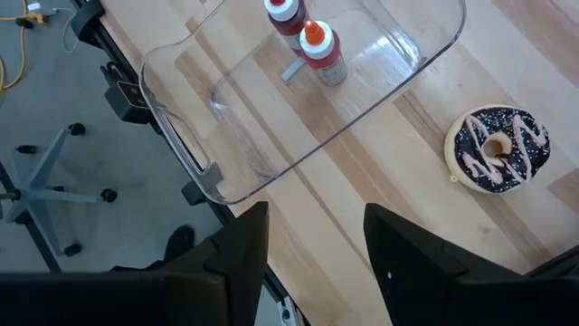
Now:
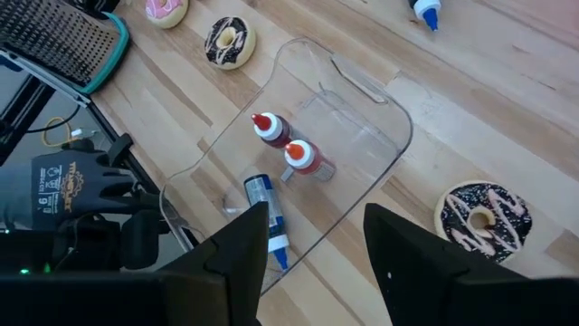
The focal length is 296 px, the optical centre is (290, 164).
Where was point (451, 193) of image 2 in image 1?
[473, 114]
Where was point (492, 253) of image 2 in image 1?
[499, 181]
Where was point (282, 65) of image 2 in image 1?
out of view
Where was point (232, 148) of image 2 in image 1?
[227, 34]
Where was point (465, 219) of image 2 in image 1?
[480, 144]
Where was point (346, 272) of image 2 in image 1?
[339, 185]
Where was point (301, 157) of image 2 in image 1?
[320, 42]
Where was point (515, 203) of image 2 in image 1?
[539, 133]
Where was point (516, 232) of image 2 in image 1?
[530, 163]
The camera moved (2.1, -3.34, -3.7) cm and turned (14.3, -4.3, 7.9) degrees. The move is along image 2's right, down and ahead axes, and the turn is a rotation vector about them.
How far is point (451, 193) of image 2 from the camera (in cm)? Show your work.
In image 1: (473, 114)
Lens distortion: small
Without the rotation = (473, 114) rotated by (-14.3, 4.3, -7.9) degrees = (497, 161)
Disparity in x = 497 - 451 = 46 px
Pixels from centre = 497 - 290 = 207 px
Depth = (focal length * move right - pixels from centre * move ahead) / disparity = (296 * 2.1 - 207 * (-3.7)) / 46 = (621.6 - (-765.9)) / 46 = 1387.5 / 46 = 30.2 cm
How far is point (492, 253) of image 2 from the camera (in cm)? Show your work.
In image 1: (499, 181)
Lens distortion: small
Without the rotation = (499, 181) rotated by (-14.3, 4.3, -7.9) degrees = (548, 227)
Disparity in x = 548 - 492 = 56 px
Pixels from centre = 548 - 290 = 258 px
Depth = (focal length * move right - pixels from centre * move ahead) / disparity = (296 * 2.1 - 258 * (-3.7)) / 56 = (621.6 - (-954.6)) / 56 = 1576.2 / 56 = 28.1 cm
